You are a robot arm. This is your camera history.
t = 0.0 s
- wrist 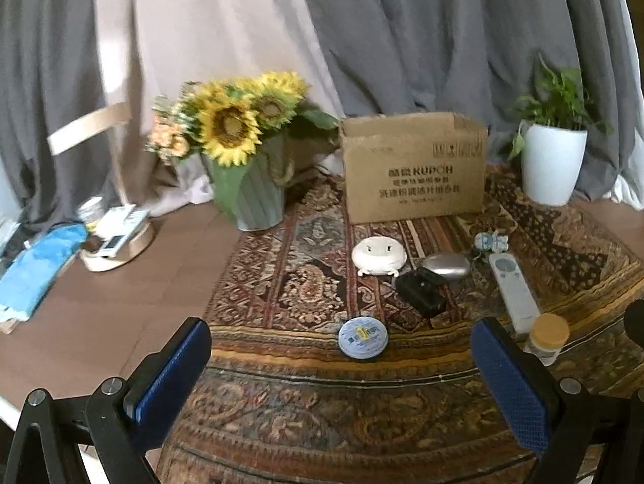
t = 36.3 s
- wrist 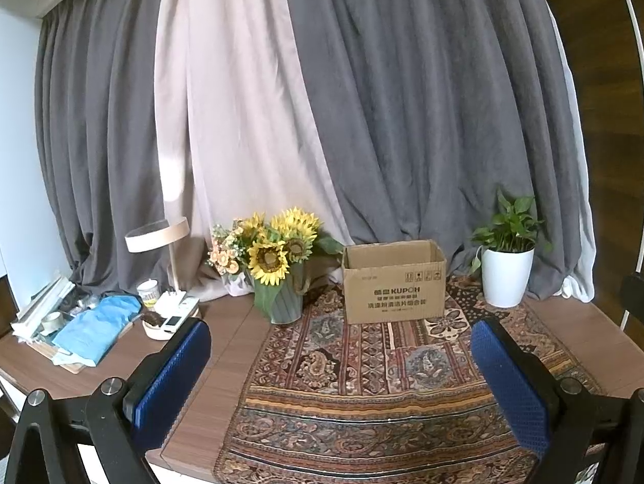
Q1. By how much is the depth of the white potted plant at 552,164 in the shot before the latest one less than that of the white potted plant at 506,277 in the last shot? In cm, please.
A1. 20.3 cm.

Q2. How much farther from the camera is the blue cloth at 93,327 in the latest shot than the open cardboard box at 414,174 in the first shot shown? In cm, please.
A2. 18.7 cm.

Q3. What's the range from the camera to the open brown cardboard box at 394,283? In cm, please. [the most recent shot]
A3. 67.7 cm.

